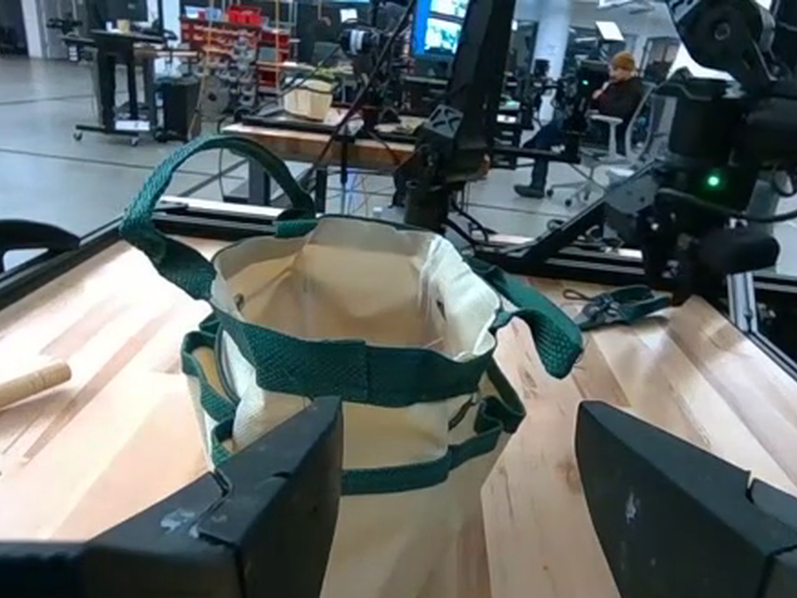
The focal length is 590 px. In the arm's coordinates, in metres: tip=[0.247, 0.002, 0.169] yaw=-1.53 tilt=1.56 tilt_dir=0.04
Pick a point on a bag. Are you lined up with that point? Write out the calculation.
Bag: at (359, 313)
Where the gripper would land if it went straight down: below the picture
Offset right in the picture: about -0.036 m
Offset up in the picture: about 0.264 m
Picture right, in the arm's axes = (cos(yaw), sin(yaw)) = (cos(-1.53), sin(-1.53)) = (0.041, -0.999)
Picture up, in the arm's axes = (-sin(yaw), cos(yaw)) = (0.999, 0.041)
Move = offset right * picture right + offset up * picture up = -0.036 * (0.041, -0.999) + 0.264 * (0.999, 0.041) = (0.262, 0.047) m
Target = tip + move = (0.247, 0.002) + (0.262, 0.047) = (0.509, 0.049) m
Distance to move = sqrt(0.262^2 + 0.047^2) = 0.266 m
Lined up (within 0.02 m)? 0.266 >= 0.02, so no
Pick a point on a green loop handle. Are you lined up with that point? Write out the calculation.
Green loop handle: at (180, 264)
Where the gripper would land if it went straight down: below the picture
Offset right in the picture: about -0.098 m
Offset up in the picture: about 0.123 m
Picture right, in the arm's axes = (cos(yaw), sin(yaw)) = (cos(-1.53), sin(-1.53)) = (0.041, -0.999)
Picture up, in the arm's axes = (-sin(yaw), cos(yaw)) = (0.999, 0.041)
Move = offset right * picture right + offset up * picture up = -0.098 * (0.041, -0.999) + 0.123 * (0.999, 0.041) = (0.119, 0.103) m
Target = tip + move = (0.247, 0.002) + (0.119, 0.103) = (0.366, 0.105) m
Distance to move = sqrt(0.119^2 + 0.103^2) = 0.157 m
Lined up (within 0.02 m)? 0.157 >= 0.02, so no
